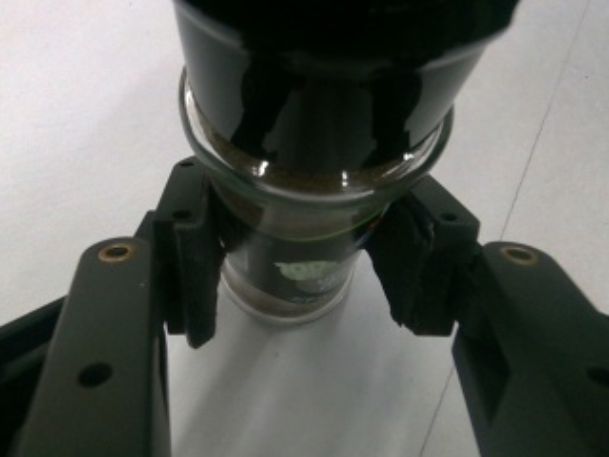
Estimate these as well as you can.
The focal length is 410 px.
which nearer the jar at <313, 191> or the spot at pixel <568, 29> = The jar at <313, 191>.
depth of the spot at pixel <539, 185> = 0.158 metres.
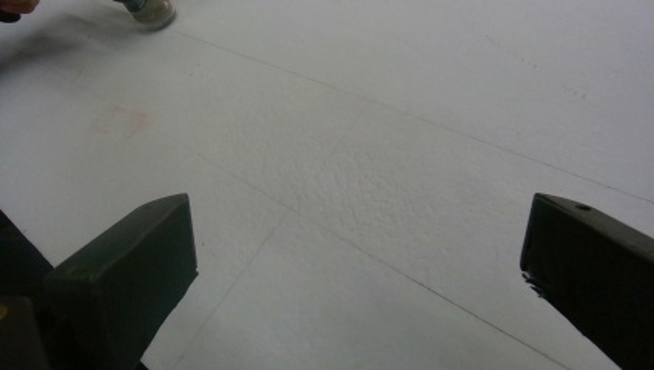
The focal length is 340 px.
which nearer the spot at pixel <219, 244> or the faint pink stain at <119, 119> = The spot at pixel <219, 244>.
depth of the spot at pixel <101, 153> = 0.252 metres.
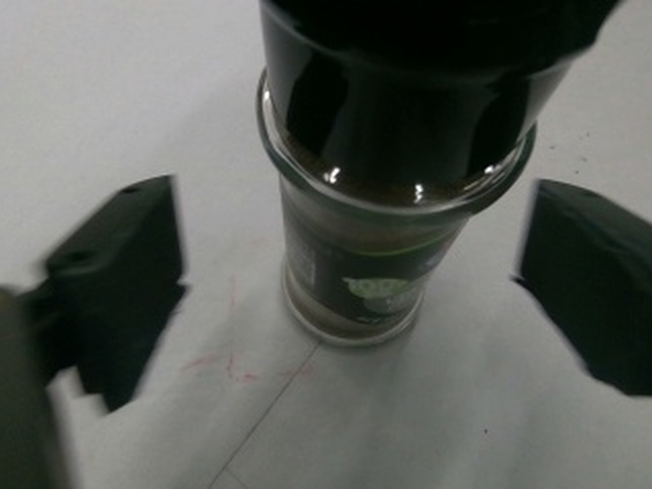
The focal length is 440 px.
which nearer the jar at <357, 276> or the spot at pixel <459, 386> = The jar at <357, 276>.
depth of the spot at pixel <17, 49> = 0.179 metres.
